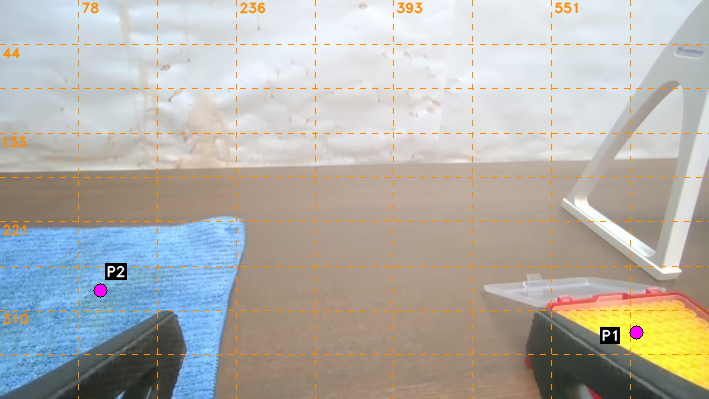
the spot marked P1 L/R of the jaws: right
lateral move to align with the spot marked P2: 0.245 m to the left
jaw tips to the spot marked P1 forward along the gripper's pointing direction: 0.128 m
